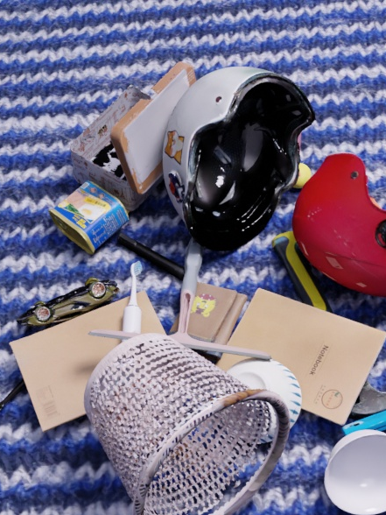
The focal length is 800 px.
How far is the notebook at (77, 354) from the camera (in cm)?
113.8
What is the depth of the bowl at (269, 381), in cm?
107.6
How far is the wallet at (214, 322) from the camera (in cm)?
117.7
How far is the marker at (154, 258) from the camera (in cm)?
124.9
